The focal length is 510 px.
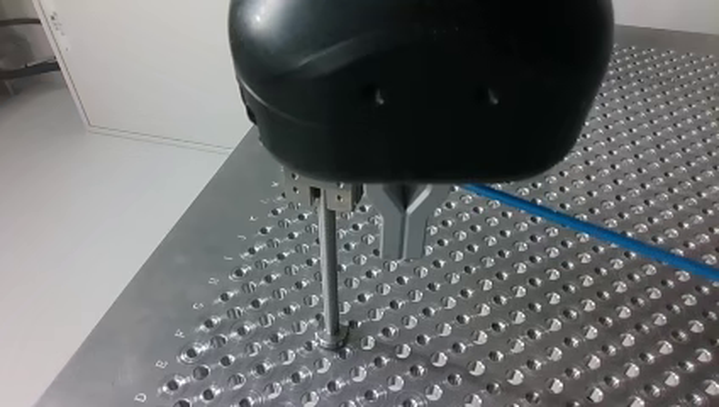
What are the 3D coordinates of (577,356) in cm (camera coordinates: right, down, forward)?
(11.7, 7.8, 28.3)

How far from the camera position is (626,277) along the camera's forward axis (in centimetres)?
32.8

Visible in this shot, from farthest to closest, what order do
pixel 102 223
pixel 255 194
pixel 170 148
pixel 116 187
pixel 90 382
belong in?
pixel 170 148
pixel 116 187
pixel 102 223
pixel 255 194
pixel 90 382

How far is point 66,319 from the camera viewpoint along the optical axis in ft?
3.749

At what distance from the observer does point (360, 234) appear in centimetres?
35.3

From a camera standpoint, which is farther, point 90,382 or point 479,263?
point 479,263

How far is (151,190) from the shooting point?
1.447 meters

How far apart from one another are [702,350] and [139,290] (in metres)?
0.328

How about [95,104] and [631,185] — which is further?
[95,104]

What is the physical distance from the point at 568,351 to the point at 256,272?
0.189 meters

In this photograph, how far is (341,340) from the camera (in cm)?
28.5

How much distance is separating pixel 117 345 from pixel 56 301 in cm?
106.3

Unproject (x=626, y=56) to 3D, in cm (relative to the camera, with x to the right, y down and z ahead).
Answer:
(28.9, -17.4, 56.9)

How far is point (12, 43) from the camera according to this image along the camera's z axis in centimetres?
171.3

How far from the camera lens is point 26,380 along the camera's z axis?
1.037m

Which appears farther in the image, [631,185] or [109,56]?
[109,56]

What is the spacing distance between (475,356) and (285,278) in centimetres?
12.3

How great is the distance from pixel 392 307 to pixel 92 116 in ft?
5.100

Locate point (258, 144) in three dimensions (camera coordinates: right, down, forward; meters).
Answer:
(-0.088, -0.058, 0.431)

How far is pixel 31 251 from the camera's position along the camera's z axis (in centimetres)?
128.4

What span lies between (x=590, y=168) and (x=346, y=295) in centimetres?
23.3

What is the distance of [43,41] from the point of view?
1689mm

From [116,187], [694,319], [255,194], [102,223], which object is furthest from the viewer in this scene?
[116,187]
